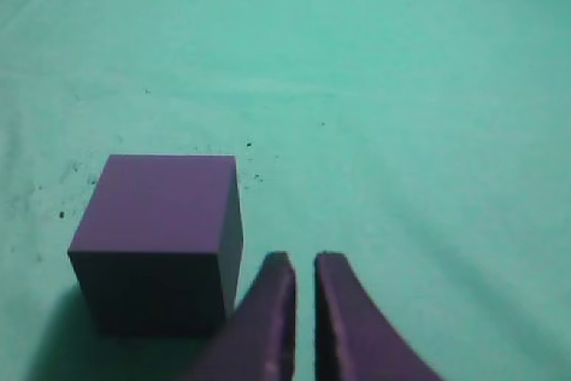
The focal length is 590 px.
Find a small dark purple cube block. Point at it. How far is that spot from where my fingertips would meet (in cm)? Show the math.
Where the fingertips would meet: at (299, 247), depth ≈ 12.1 cm
Small dark purple cube block: at (160, 236), depth ≈ 21.9 cm
Forward = object depth − fingertip depth = 21.9 − 12.1 = 9.8 cm
Right of the fingertips ≈ -5.2 cm
Down from the fingertips ≈ 1.7 cm
Distance = √(forward² + right² + down²) = √(9.8² + (-5.2)² + 1.7²) = 11.2 cm
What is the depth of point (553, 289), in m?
0.264
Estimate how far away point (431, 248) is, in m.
0.283
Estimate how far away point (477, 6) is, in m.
0.478
